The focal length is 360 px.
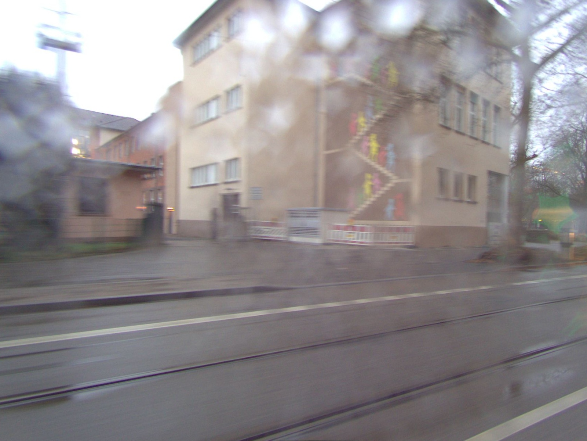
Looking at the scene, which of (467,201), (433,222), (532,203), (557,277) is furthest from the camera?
(467,201)

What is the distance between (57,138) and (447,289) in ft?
38.3

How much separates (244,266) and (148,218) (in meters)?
6.10

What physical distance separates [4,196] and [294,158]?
1456 cm

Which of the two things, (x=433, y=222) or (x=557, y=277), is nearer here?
(x=557, y=277)

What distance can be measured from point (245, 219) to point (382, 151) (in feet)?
27.1

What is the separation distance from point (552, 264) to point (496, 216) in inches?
510

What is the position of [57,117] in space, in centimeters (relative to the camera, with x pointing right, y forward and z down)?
(-700, 1126, -295)

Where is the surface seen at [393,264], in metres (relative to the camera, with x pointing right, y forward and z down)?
(4.81, 17.09, 2.05)

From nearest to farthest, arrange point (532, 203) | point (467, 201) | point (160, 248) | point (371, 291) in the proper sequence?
point (532, 203) < point (160, 248) < point (371, 291) < point (467, 201)

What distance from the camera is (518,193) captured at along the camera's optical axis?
1266 cm

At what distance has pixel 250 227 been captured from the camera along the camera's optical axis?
1995 centimetres

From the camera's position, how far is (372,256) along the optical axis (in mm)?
17189

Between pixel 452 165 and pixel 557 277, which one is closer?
pixel 557 277

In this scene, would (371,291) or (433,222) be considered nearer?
(371,291)

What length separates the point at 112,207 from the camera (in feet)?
53.4

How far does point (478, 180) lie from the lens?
869 inches

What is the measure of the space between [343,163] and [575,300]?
15887 mm

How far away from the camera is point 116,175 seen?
53.5 feet

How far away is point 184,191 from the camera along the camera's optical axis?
26715 mm

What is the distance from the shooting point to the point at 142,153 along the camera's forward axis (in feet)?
170

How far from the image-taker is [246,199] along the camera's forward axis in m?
20.4

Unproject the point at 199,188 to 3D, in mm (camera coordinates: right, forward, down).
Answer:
(-6345, 24891, -2093)
